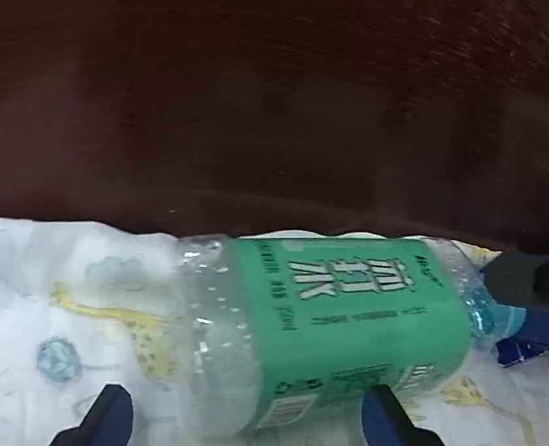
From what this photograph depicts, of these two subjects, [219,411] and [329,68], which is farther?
[329,68]

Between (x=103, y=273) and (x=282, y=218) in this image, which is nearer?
(x=103, y=273)

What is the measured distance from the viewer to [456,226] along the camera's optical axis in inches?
6.90

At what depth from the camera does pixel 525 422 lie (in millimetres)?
134

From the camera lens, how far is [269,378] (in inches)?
3.82

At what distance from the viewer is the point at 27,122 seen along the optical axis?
0.11 metres

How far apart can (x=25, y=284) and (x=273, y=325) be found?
93 millimetres

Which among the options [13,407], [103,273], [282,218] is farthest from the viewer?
[282,218]

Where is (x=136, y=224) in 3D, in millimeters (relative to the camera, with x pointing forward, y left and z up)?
(142, 51, 0)

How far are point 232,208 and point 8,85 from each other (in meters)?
0.09

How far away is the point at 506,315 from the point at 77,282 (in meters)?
0.16

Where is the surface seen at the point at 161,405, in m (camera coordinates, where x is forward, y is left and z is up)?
(0.112, 0.035, -0.056)

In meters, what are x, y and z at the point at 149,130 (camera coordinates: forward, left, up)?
(0.122, 0.039, 0.031)

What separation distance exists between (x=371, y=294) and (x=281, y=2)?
0.295 ft

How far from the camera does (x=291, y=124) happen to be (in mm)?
131

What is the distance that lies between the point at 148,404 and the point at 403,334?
81 mm

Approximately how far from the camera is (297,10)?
0.11m

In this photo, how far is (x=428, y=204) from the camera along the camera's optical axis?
16.3 cm

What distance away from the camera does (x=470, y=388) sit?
0.462ft

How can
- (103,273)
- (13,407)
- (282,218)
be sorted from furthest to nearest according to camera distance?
(282,218) > (103,273) > (13,407)

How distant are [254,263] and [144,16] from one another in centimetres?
8.0

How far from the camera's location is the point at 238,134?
0.424ft

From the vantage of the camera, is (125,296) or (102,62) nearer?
(102,62)
